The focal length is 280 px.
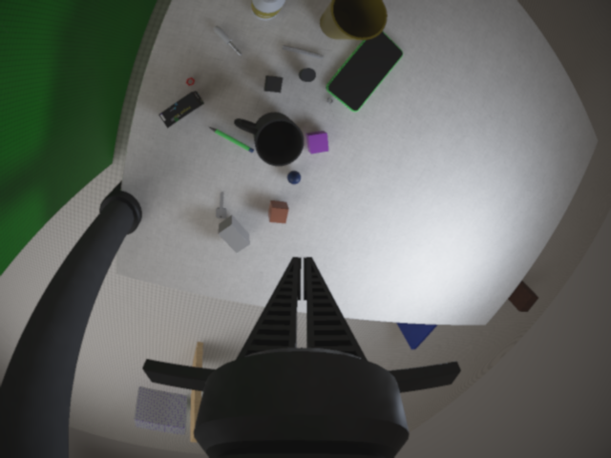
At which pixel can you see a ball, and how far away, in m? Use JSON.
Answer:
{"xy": [294, 177], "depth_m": 0.486}

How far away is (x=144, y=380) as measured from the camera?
1759 mm

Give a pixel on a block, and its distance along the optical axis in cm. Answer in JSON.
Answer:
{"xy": [273, 84], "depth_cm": 39.4}

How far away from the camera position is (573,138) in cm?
61.2

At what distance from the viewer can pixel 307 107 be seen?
44.9 cm

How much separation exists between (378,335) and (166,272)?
5.869ft

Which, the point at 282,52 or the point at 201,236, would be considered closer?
the point at 282,52

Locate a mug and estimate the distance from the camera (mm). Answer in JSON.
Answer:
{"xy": [275, 137], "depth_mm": 462}

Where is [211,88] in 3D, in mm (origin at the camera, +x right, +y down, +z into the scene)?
(-153, -230, 398)

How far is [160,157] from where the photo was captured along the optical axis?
1.433ft

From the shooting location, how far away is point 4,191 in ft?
1.060

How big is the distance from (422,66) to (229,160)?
40.7 centimetres

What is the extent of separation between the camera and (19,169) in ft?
1.189

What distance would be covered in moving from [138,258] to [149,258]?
25 millimetres

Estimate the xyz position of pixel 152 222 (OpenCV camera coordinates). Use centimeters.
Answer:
(-30.2, -1.2, 49.4)

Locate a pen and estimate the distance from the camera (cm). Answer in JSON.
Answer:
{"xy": [232, 139], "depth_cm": 44.4}

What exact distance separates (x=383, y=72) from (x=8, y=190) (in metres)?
0.785

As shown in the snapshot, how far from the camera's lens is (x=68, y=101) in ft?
1.566

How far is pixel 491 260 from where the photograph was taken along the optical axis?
2.593 feet

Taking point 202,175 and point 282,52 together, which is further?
point 202,175

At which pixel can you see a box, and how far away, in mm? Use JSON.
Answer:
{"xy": [181, 109], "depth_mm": 362}

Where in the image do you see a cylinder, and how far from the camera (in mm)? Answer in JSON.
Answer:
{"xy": [306, 74], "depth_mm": 397}

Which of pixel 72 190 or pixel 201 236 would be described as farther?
pixel 72 190
